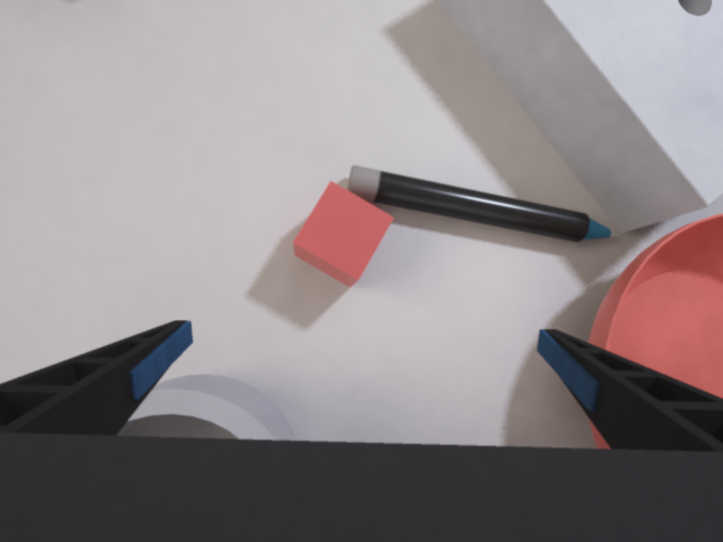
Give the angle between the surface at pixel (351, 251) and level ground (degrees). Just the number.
0
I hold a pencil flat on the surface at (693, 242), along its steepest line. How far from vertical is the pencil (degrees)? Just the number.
39
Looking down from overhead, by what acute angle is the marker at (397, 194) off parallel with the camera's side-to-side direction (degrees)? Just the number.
9
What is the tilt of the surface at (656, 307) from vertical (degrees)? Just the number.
90
